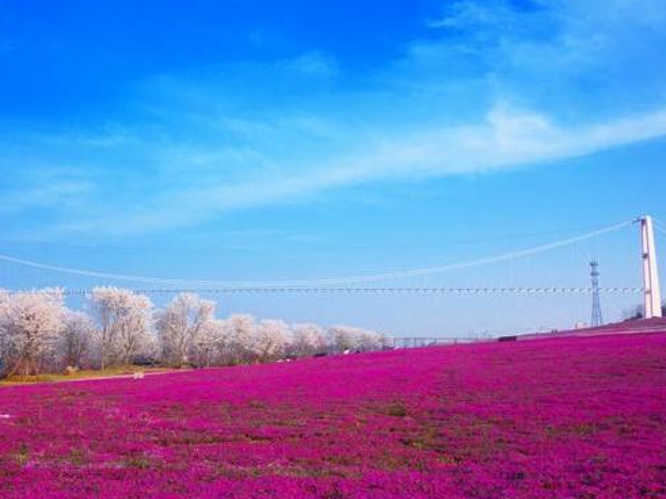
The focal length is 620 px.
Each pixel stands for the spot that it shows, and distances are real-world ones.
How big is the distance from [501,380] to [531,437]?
12.8 meters

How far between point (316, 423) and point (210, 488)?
28.7ft

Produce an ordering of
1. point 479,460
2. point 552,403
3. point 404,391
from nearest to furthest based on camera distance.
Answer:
point 479,460
point 552,403
point 404,391

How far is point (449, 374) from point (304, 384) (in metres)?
7.55

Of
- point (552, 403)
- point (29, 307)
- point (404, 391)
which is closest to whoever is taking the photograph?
point (552, 403)

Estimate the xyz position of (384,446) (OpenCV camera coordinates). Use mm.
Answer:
(1247, 4846, 15064)

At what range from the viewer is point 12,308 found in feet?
221

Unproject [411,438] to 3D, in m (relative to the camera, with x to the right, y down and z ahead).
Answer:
(2.05, 4.98, 16.21)

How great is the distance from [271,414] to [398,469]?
9907 mm

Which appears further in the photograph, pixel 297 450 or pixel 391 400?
pixel 391 400

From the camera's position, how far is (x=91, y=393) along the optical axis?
30989 millimetres

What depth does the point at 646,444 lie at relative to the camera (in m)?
13.7

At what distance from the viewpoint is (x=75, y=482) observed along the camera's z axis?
11341 millimetres

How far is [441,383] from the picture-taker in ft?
94.9

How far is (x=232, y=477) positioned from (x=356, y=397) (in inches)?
558

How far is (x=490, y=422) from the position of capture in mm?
18360

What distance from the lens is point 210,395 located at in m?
27.6

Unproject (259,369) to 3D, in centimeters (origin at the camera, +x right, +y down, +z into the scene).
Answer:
(-549, 899, 4547)

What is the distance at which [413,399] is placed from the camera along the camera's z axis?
24.1 meters

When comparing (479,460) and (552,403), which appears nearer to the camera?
(479,460)

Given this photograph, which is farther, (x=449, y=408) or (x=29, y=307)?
(x=29, y=307)

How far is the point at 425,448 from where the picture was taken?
49.3 ft

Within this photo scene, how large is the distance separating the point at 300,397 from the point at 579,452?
1439 centimetres
